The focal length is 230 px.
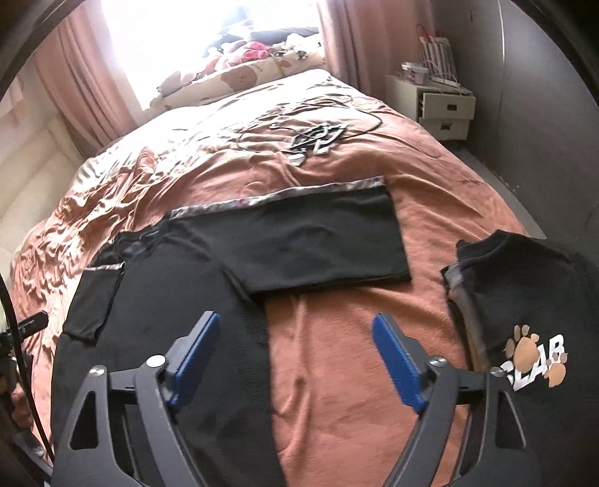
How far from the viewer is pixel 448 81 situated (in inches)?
34.01

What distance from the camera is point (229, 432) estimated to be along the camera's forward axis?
0.194 meters

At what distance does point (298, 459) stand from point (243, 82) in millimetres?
1590

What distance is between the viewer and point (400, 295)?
25.5cm

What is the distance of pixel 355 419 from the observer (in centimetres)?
18.8

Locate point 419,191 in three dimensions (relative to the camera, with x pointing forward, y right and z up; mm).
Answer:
(357, 210, 108)

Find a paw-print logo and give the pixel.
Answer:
[535, 356]

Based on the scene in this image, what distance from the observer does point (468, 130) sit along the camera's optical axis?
37.81 inches

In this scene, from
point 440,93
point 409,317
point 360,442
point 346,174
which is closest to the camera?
point 360,442

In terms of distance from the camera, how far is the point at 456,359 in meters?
0.198

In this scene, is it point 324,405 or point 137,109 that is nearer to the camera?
point 324,405

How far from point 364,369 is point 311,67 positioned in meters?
1.548

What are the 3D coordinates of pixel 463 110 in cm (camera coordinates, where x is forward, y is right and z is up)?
(87.4, 92.4, 79.9)

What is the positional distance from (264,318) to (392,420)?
0.189 meters

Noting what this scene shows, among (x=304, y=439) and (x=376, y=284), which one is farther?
(x=376, y=284)

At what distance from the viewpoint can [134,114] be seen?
1018 millimetres

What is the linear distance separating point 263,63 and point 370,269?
4.633 ft

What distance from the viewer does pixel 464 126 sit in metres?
0.931
